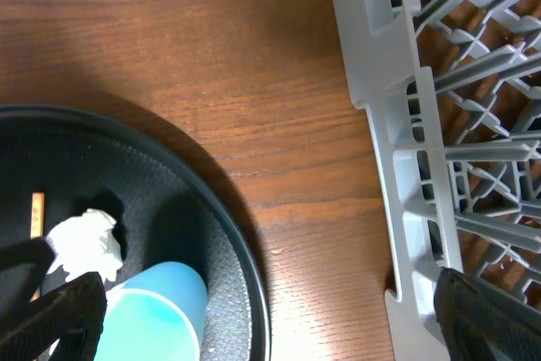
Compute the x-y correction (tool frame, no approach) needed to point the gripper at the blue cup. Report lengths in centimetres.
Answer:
Move the gripper 9.3 cm to the left and 13.8 cm down.
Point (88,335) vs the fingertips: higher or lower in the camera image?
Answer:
In the camera image, point (88,335) appears lower than the fingertips.
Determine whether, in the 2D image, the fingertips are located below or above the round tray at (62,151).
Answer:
In the 2D image, the fingertips are below the round tray at (62,151).
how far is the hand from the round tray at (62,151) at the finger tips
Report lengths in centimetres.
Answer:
I estimate 24.2 cm.
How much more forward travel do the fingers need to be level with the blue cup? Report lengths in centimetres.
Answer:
Approximately 12.1 cm.
